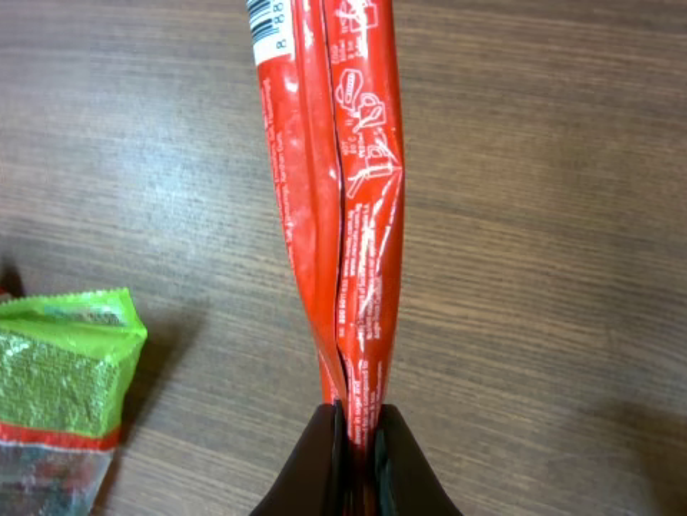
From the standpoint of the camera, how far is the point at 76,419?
0.217 meters

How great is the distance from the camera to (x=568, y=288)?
0.651 feet

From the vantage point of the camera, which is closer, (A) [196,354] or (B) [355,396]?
(B) [355,396]

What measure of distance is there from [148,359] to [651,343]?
23.4 cm

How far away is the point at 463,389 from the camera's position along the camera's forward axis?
20.3 centimetres

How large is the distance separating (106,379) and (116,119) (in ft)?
0.459

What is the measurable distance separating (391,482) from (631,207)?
18.7 centimetres

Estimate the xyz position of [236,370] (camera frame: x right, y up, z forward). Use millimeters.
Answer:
(-51, -54, 227)

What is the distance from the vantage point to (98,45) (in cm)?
26.8

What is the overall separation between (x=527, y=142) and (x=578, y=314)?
0.080m

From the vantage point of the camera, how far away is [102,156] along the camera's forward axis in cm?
25.8

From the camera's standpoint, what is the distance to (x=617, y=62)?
8.09 inches

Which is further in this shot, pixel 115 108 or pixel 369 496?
pixel 115 108

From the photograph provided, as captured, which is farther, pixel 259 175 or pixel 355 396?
pixel 259 175

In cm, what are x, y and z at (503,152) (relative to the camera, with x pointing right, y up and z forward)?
(7.4, 4.9, 21.2)

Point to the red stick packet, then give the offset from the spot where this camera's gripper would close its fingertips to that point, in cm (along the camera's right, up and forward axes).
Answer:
(338, 188), offset (-0.4, 4.7, -1.4)

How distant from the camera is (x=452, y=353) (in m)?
0.206

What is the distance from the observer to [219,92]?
0.247 meters
